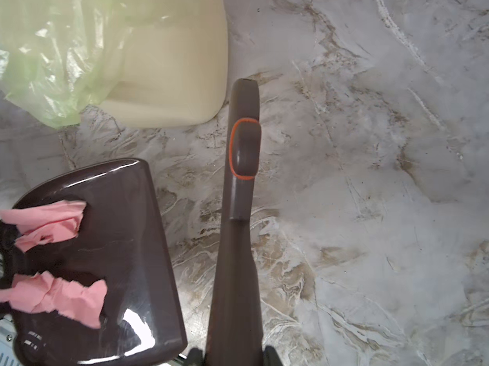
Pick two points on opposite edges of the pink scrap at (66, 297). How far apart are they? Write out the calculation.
Physical size ~ 7.5 cm
Opposite edges: (11, 287), (102, 304)
Size in pixels = sqrt((102 - 11)**2 + (304 - 287)**2) = 93 px
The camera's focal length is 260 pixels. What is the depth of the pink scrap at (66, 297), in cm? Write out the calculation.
Depth = focal length * physical size / size in pixels = 260 * 7.5 / 93 = 21.0 cm
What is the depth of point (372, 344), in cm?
32.4
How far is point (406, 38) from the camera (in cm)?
35.9
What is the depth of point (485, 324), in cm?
30.6
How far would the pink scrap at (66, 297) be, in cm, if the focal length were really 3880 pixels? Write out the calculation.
Depth = focal length * physical size / size in pixels = 3880 * 7.5 / 93 = 312.9 cm
